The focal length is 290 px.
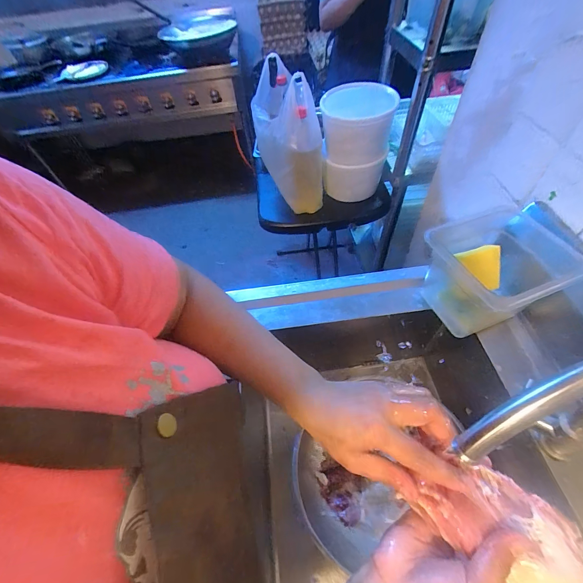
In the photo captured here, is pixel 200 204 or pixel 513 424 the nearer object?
pixel 513 424

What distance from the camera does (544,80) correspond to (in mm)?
448

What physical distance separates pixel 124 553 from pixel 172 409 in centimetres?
7.8

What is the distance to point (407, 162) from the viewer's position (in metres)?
0.88

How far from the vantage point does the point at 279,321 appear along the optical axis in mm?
530

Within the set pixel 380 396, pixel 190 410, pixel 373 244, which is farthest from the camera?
pixel 373 244

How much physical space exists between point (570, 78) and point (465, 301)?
340mm

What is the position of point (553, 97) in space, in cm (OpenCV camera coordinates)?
(39.5, -29.4, 43.8)

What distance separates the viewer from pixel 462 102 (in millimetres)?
636

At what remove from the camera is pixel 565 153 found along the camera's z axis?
0.43 metres

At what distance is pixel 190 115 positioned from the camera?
6.002 feet

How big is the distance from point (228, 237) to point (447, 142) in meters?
1.40

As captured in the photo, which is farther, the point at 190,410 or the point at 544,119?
the point at 544,119

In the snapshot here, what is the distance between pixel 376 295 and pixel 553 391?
37.5cm

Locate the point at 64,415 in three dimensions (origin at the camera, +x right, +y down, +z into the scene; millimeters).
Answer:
(-114, 62, 148)

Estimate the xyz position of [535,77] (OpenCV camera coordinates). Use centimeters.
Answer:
(38.7, -34.1, 46.1)

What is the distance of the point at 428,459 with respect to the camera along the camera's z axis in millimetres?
250

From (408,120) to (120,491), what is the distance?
0.94 metres

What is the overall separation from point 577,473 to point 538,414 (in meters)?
0.33

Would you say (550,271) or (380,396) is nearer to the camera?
(380,396)

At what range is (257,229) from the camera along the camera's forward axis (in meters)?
1.79

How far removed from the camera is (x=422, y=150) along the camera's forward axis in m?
0.85

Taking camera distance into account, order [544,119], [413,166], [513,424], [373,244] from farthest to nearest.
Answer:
[373,244] > [413,166] > [544,119] > [513,424]
